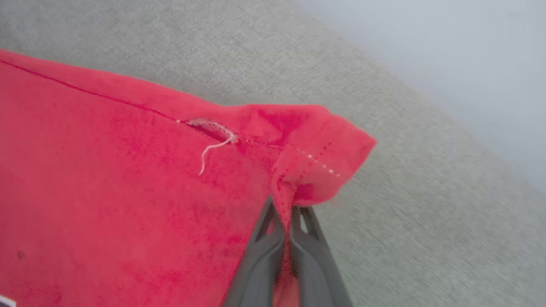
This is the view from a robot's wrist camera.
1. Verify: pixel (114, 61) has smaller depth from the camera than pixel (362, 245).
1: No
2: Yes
1
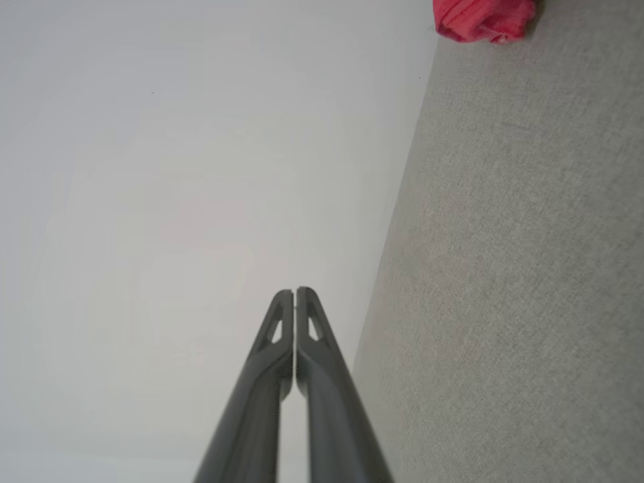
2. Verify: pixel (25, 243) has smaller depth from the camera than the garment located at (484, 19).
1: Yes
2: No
2
